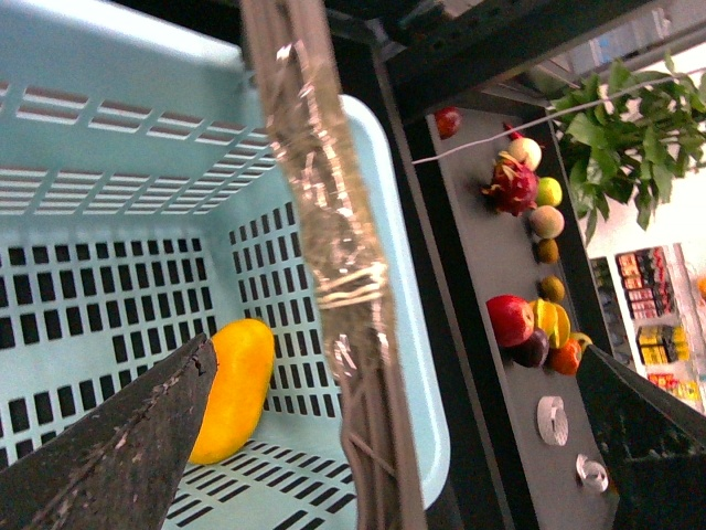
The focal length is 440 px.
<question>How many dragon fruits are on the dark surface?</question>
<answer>There is one dragon fruit.</answer>
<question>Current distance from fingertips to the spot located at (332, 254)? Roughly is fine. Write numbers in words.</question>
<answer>Three centimetres</answer>
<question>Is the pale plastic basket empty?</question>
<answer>No, it isn't.</answer>
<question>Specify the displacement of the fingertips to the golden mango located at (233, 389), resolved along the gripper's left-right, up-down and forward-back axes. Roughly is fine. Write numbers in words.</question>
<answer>Left ten centimetres, down nineteen centimetres, forward seventeen centimetres</answer>
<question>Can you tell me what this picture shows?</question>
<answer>A tilted close-up view shows a pale plastic basket with a yellow-orange fruit inside, beside a dark surface with assorted fruits, with green leaves and colourful shelves in the background.</answer>
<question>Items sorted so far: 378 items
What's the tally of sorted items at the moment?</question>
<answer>378 items</answer>
